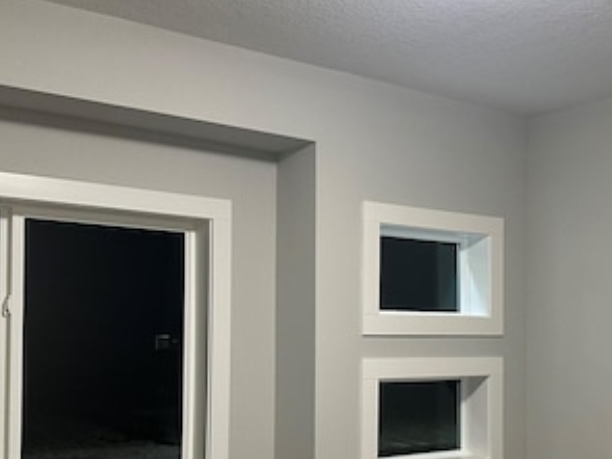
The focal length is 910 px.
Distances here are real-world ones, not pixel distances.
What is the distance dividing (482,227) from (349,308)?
829 mm

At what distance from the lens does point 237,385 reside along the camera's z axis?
142 inches

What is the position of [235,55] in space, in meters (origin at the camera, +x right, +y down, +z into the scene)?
(-0.25, -0.62, 3.40)

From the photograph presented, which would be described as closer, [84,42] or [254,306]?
[84,42]

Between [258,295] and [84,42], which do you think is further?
[258,295]

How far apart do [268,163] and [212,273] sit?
0.53 metres

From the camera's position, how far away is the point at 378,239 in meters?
3.68

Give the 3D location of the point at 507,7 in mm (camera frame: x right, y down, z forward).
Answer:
(638, -695, 2893)

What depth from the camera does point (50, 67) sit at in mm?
3025

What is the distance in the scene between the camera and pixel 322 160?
3.58 m

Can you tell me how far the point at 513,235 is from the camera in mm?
4155

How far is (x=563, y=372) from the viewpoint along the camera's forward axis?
395 centimetres

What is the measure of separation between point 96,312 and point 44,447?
1.73ft

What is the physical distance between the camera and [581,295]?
3912 mm

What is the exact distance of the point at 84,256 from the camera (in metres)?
3.46

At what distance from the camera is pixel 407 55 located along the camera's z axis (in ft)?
11.1

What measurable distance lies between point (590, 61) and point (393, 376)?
1447mm

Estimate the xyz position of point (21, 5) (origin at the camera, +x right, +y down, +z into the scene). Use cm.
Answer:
(-87, -68, 299)

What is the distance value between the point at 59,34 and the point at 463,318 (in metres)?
1.96

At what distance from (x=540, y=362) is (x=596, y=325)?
1.18 feet
